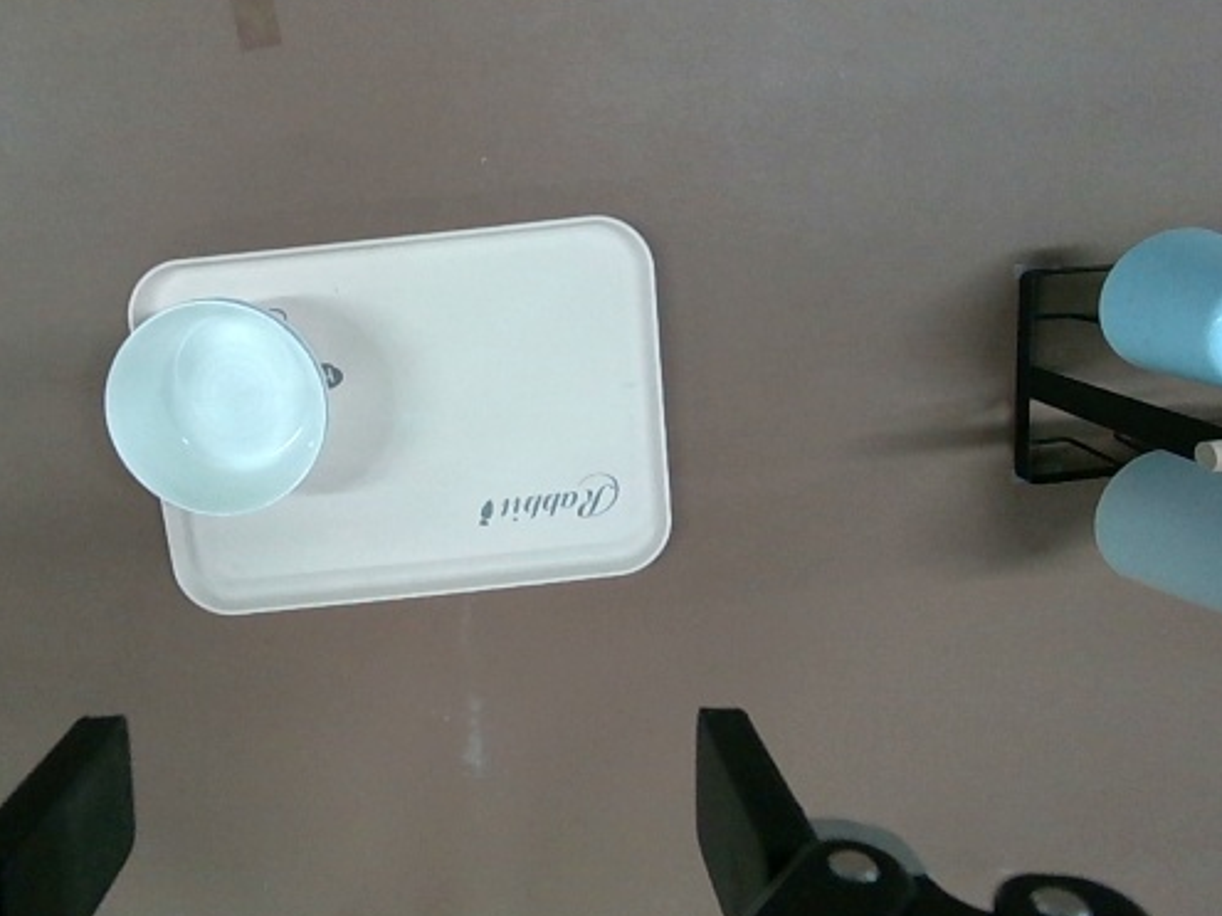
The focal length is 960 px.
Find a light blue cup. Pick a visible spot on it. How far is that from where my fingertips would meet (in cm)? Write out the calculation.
Where the fingertips would meet: at (419, 730), depth ≈ 16.4 cm
Light blue cup: at (1181, 297), depth ≈ 43.8 cm
Forward = object depth - fingertip depth = 43.8 - 16.4 = 27.4 cm
Right of the fingertips ≈ 33.5 cm
Down from the fingertips ≈ -9.5 cm
Total distance = √(forward² + right² + down²) = √(27.4² + 33.5² + (-9.5)²) = 44.3 cm
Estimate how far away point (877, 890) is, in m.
0.100
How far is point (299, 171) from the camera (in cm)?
54.9
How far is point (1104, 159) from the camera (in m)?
0.555
